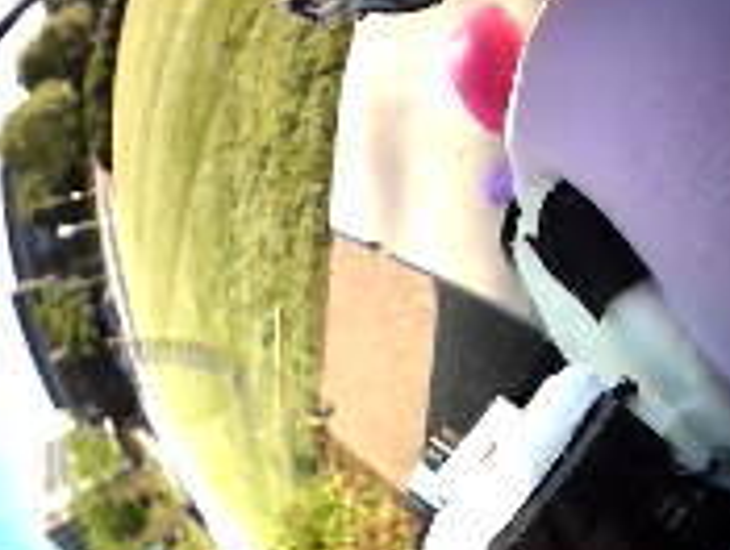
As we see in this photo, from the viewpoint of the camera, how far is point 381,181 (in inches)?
23.25

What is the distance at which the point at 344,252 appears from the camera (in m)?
1.513

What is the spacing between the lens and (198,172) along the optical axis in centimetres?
270.5

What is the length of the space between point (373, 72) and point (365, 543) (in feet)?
7.075

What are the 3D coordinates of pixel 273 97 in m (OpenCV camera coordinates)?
(-0.520, -1.010, 1.680)

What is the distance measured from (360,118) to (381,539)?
2.088 m

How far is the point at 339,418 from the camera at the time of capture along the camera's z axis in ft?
6.151

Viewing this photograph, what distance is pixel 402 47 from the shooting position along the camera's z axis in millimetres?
493

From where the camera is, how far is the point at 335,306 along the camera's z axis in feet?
5.409

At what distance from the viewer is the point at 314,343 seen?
1872 millimetres

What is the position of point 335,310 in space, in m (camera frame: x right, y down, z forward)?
(-0.155, 0.182, 1.656)

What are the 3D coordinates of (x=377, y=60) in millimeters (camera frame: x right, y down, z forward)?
(16, -397, 533)

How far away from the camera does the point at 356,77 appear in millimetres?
575

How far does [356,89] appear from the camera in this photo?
0.581 meters

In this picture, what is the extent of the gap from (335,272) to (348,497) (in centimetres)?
148.7
